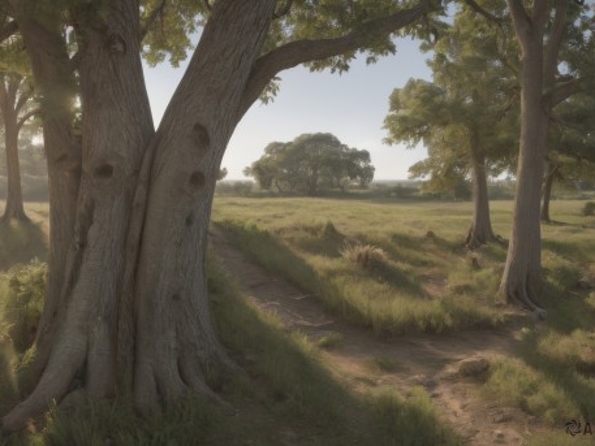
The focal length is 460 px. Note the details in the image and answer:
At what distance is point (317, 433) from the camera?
15.6 feet

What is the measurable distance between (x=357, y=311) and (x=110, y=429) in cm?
610

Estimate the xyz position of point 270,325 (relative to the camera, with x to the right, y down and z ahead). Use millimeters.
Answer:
(-464, 1743, 7718)

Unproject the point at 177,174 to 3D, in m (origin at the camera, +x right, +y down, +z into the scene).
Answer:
(-1.32, -0.53, 5.01)

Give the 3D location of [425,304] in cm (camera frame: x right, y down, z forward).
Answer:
(270, 174, 969)

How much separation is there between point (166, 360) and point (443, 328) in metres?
6.06

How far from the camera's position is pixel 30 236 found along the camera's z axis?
1612 cm

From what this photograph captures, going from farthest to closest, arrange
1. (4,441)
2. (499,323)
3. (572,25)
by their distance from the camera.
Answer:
(572,25)
(499,323)
(4,441)

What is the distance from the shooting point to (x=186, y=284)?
17.4ft

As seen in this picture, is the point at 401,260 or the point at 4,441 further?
the point at 401,260

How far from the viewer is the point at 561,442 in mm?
4632

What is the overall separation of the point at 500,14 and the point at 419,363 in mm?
11038

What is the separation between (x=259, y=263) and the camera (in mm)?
13575

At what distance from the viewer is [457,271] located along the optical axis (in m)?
14.1

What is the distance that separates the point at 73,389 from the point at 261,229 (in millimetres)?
12838

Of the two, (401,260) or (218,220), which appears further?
(218,220)

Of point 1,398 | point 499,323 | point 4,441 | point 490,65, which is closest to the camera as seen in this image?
point 4,441

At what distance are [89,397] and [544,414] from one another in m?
5.13

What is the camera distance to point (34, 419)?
4.34 metres

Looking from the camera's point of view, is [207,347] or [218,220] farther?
[218,220]

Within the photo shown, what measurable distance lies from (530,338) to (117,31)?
8.48 meters

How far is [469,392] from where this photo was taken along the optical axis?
6.42 m

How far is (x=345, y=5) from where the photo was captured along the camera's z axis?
8.78 metres
